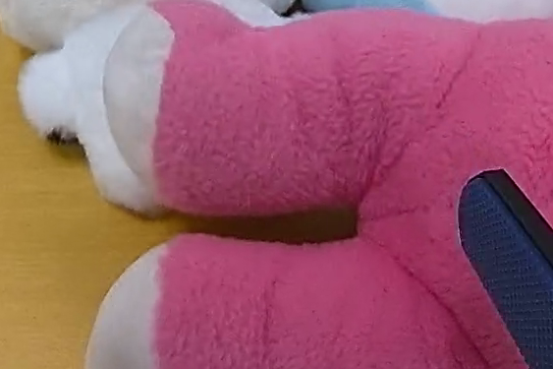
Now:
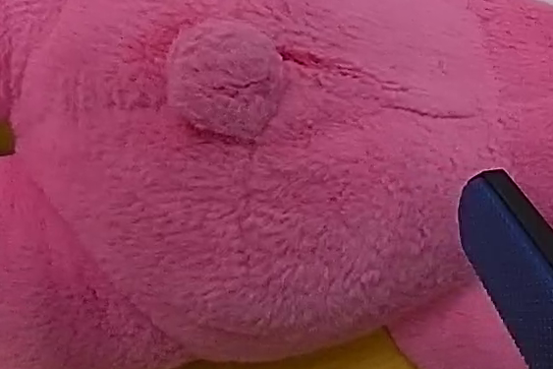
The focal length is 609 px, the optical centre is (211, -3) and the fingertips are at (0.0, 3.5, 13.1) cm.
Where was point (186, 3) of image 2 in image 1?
out of view
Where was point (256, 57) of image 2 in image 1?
out of view
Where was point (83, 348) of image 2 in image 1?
out of view
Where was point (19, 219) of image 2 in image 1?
[394, 302]
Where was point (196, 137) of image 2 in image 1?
out of view
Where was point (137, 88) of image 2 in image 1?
[546, 184]
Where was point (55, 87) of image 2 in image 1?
[448, 180]
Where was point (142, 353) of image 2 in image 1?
out of view
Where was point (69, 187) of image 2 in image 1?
[462, 273]
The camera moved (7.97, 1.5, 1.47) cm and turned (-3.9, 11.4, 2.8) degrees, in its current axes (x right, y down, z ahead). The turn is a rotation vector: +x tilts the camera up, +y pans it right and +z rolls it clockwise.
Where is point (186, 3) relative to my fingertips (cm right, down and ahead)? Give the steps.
Same point in image 1: out of view, so can't triangulate
Depth by eye ≈ 14.3 cm
Right of the camera = (x − centre x) × depth ÷ focal length = (186 − 211) × 14.3 ÷ 609 = -0.6 cm
Down from the camera = (y − centre y) × depth ÷ focal length = (3 − (-3)) × 14.3 ÷ 609 = 0.1 cm
From the fingertips = (right, down, depth) − fingertips = (-0.6, 0.1, 14.3) − (0.0, 3.5, 13.1) = (-0.6, -3.4, 1.2) cm
If I closed now, would that point be between the fingertips? no
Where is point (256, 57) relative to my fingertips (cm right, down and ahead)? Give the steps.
Same point in image 1: out of view, so can't triangulate
Depth by eye ≈ 13.0 cm
Right of the camera = (x − centre x) × depth ÷ focal length = (256 − 211) × 13.0 ÷ 609 = 1.0 cm
Down from the camera = (y − centre y) × depth ÷ focal length = (57 − (-3)) × 13.0 ÷ 609 = 1.3 cm
From the fingertips = (right, down, depth) − fingertips = (1.0, 1.3, 13.0) − (0.0, 3.5, 13.1) = (1.0, -2.2, -0.1) cm
If I closed now, would that point be between the fingertips? no
